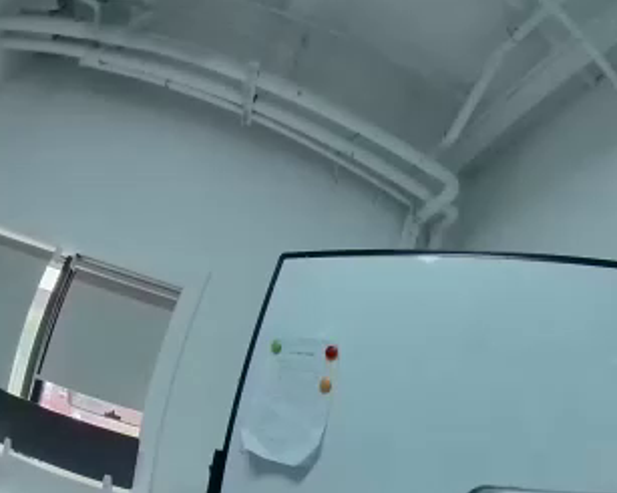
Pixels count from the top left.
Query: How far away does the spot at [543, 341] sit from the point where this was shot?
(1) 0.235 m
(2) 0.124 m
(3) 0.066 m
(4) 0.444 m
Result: 4
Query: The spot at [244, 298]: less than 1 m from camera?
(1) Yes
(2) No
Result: 2
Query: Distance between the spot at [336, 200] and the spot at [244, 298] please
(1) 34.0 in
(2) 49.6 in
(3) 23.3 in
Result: 1
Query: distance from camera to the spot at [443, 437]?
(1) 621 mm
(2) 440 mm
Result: 2
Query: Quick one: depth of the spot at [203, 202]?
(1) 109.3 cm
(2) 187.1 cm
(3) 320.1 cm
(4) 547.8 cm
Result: 2
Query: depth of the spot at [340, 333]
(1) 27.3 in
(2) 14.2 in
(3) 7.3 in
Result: 1
